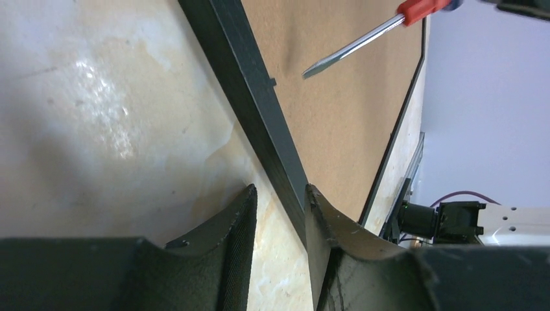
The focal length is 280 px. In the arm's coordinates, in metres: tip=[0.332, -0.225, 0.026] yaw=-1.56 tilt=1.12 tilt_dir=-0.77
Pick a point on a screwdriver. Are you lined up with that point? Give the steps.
Screwdriver: at (407, 17)
Going straight down, the gripper lands at: (256, 186)
Gap right in the picture: about 0.041 m
Gap up in the picture: about 0.089 m
Picture right, in the arm's axes = (cos(yaw), sin(yaw)) = (cos(-1.56), sin(-1.56)) = (0.011, -1.000)
Picture up, in the arm's axes = (-sin(yaw), cos(yaw)) = (1.000, 0.011)
Move = gap right * picture right + gap up * picture up = 0.041 * (0.011, -1.000) + 0.089 * (1.000, 0.011) = (0.089, -0.040) m
New position = tip + move = (0.332, -0.225) + (0.089, -0.040) = (0.421, -0.265) m
Length of the move = sqrt(0.089^2 + (-0.040)^2) = 0.098 m
Lined up (within 0.02 m)? 0.098 >= 0.02, so no
